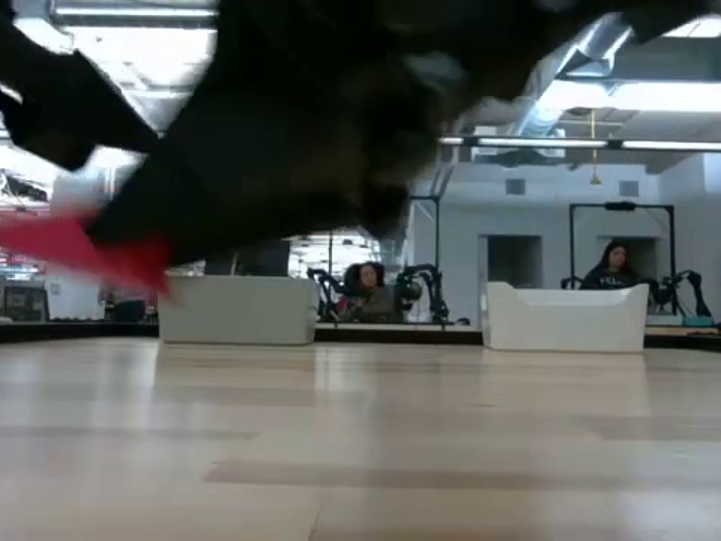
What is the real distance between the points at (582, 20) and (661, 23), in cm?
5.0
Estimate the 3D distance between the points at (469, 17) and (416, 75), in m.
0.02
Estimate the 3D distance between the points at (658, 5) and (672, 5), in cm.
0.5
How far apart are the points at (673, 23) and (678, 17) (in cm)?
0.3
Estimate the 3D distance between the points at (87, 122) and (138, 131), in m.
0.03
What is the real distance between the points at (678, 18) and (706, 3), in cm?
1.1
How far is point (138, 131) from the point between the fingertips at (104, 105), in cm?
3.1
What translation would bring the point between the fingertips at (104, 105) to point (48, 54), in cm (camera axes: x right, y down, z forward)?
-0.1, -0.7, -3.4
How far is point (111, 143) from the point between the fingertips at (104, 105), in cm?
3.6
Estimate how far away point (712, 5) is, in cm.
16.9
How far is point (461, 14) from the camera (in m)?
0.14
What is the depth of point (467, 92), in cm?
14.9
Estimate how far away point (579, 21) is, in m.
0.16
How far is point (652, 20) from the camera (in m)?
0.19
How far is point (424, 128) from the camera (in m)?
0.15
